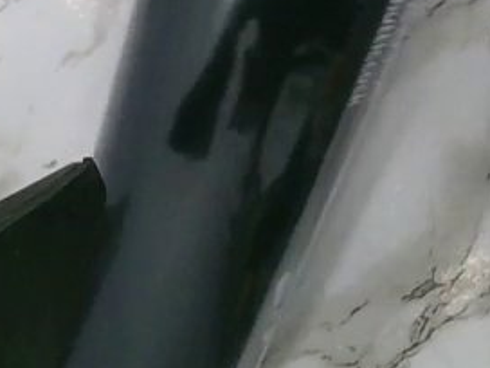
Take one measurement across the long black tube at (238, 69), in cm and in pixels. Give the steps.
Actual size ≈ 5.8 cm
Edge pixels: (134, 30), (345, 109)
Size in pixels = √((345 − 134)² + (109 − 30)²) = 225 px
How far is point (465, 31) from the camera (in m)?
0.240
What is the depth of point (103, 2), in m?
0.260
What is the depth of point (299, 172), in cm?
18.6
